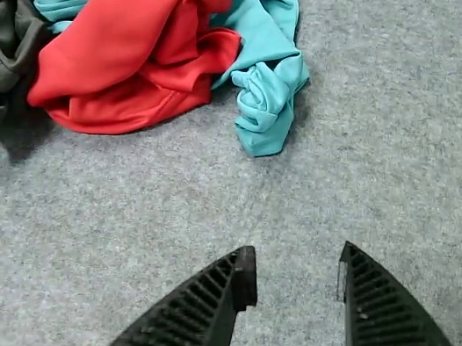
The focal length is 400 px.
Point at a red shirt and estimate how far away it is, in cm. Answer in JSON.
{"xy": [132, 56], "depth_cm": 30.6}
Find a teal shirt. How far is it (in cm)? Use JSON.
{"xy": [263, 74], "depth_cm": 31.0}
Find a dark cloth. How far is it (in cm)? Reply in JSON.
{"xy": [18, 29], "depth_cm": 32.0}
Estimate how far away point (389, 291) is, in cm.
10.8
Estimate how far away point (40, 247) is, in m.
0.309
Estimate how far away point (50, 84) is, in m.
0.310
